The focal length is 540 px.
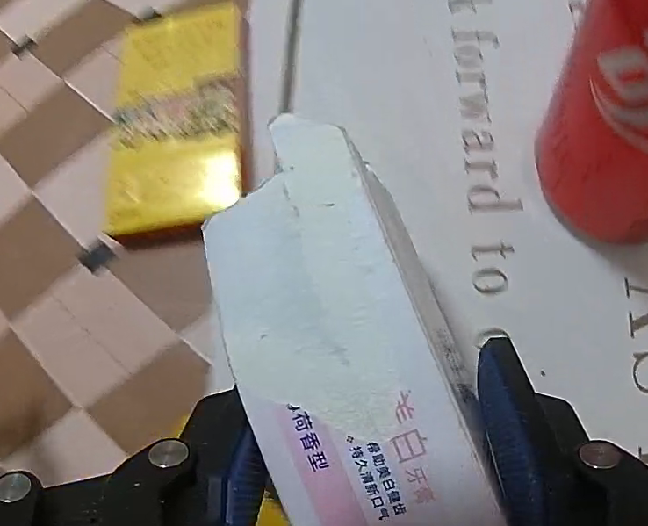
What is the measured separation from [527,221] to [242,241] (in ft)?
0.385

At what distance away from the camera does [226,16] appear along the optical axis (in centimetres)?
21.4

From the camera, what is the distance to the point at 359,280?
0.091m

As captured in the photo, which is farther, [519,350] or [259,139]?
[259,139]

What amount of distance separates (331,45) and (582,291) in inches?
5.54

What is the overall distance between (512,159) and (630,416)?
0.102 m

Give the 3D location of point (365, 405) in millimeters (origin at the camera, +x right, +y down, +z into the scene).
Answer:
(6, 23, 84)

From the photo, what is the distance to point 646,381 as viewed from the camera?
15.8 centimetres

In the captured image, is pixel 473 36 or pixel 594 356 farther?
pixel 473 36

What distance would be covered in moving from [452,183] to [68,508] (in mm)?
160

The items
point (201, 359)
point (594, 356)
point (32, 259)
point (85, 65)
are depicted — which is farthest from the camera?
point (85, 65)

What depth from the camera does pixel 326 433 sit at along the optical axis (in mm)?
84

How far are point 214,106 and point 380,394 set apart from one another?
0.151 meters

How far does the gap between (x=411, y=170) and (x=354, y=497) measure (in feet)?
0.447

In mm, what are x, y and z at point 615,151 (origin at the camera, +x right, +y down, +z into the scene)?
(76, -28, 125)

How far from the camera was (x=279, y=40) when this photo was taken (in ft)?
0.721

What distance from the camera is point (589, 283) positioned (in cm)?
17.1

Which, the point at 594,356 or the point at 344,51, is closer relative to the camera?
the point at 594,356

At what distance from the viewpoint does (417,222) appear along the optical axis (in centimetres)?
18.8

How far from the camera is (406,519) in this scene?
0.078 meters

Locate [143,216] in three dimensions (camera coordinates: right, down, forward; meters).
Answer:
(-0.067, -0.016, 0.192)

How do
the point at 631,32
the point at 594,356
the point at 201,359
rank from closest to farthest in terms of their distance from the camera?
the point at 631,32 < the point at 594,356 < the point at 201,359

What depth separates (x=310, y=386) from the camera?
87 millimetres
